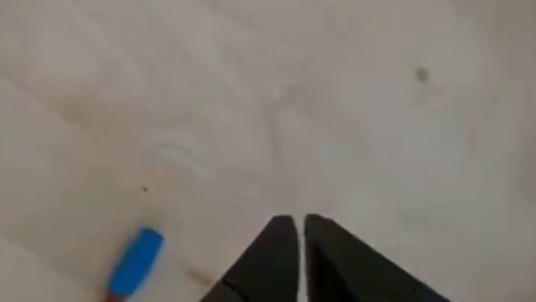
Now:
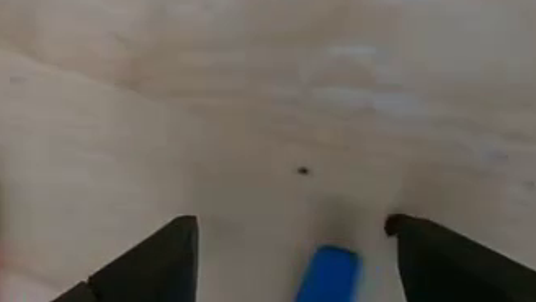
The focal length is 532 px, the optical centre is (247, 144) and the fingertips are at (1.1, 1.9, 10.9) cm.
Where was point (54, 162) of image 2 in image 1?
[5, 147]
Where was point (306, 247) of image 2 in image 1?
[134, 228]
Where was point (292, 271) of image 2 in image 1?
[122, 241]
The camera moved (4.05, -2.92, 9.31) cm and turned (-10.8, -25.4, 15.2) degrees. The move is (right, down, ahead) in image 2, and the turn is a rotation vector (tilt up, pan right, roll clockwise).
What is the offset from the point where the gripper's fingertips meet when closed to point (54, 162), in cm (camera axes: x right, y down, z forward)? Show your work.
Same point in image 1: (5, 147)
Lens distortion: small
Corrected for the turn = (5, 147) rotated by (10.8, 25.4, -15.2) degrees = (248, 78)
Disparity in x = 248 - 54 = 194 px
Pixels from centre = 248 - 247 = 1 px
Depth = (focal length * move right - pixels from centre * move ahead) / disparity = (532 * 4.05 - 1 * 9.31) / 194 = (2154.6 - 9.31) / 194 = 2145.29 / 194 = 11.1 cm
Right of the camera = (x - centre x) * depth / focal length = (54 - 247) * 11.1 / 532 = -4.0 cm
Down from the camera = (y - centre y) * depth / focal length = (162 - 144) * 11.1 / 532 = 0.4 cm
Offset = (right, down, depth) - fingertips = (-4.0, 0.4, 11.1) - (1.1, 1.9, 10.9) = (-5.1, -1.5, 0.2) cm
Between the fingers? no
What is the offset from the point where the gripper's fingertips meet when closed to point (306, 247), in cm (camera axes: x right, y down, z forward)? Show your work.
Same point in image 1: (134, 228)
Lens distortion: small
Corrected for the turn = (134, 228) rotated by (10.8, 25.4, -15.2) degrees = (384, 122)
Disparity in y = 122 - 247 = -125 px
Pixels from centre = 122 - 144 = -22 px
Depth = (focal length * move down - pixels from centre * move ahead) / disparity = (532 * (-2.92) - (-22) * 9.31) / (-125) = (-1553.44 - (-204.82)) / (-125) = -1348.62 / (-125) = 10.8 cm
Right of the camera = (x - centre x) * depth / focal length = (306 - 247) * 10.8 / 532 = 1.2 cm
Down from the camera = (y - centre y) * depth / focal length = (247 - 144) * 10.8 / 532 = 2.1 cm
Offset = (right, down, depth) - fingertips = (1.2, 2.1, 10.8) - (1.1, 1.9, 10.9) = (0.1, 0.2, -0.1) cm
Between the fingers? yes
